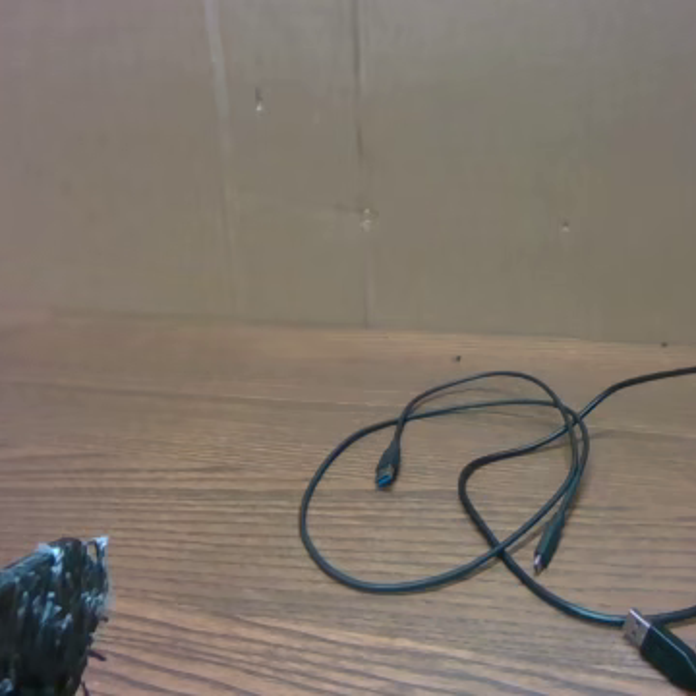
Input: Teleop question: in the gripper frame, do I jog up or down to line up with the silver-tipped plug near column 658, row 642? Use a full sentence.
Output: To aim directly at the silver-tipped plug near column 658, row 642, the end effector must shift, in its own frame, down.
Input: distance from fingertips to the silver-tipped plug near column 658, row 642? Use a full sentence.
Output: The silver-tipped plug near column 658, row 642 is located 24.9 centimetres from the end effector's fingertips.
